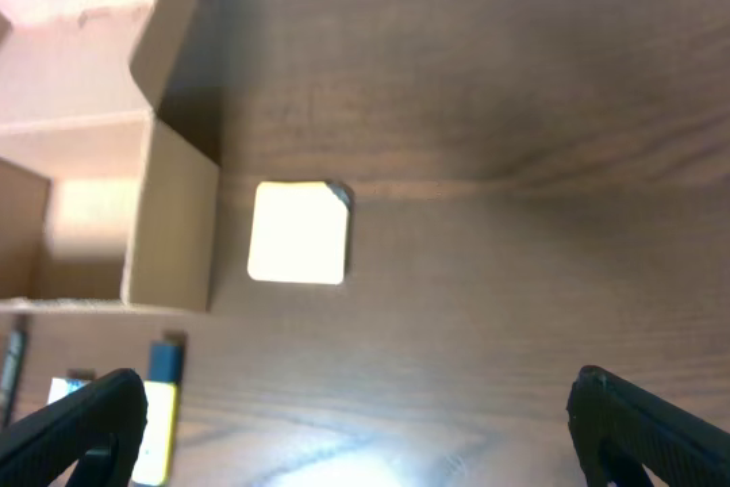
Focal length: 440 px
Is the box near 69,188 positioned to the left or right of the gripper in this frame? Left.
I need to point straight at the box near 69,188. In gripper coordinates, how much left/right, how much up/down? Left 28.1 centimetres / down 5.9 centimetres.
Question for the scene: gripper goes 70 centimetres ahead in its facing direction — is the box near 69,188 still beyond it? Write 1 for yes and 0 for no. 0
